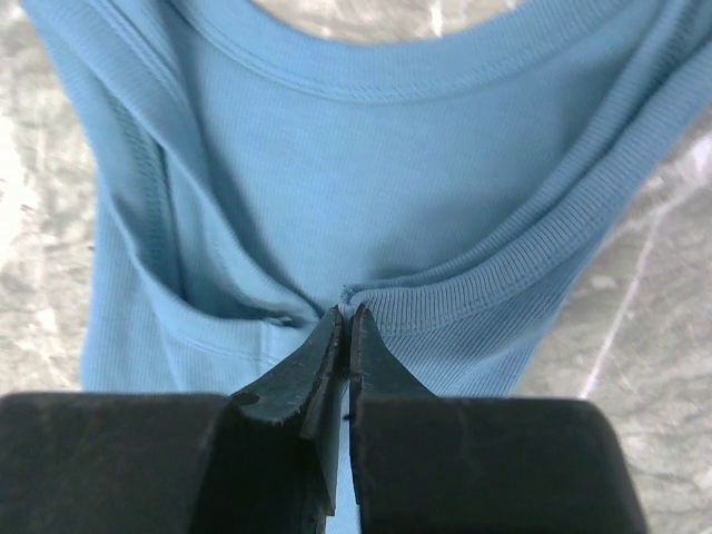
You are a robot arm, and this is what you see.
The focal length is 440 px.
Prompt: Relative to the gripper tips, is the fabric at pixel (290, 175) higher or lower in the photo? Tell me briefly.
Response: In the photo, the fabric at pixel (290, 175) appears higher than the gripper tips.

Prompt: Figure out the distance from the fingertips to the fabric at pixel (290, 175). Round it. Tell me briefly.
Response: Around 6 cm, I'd say.

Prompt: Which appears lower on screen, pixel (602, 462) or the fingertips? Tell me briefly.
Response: Pixel (602, 462) is lower in the image.

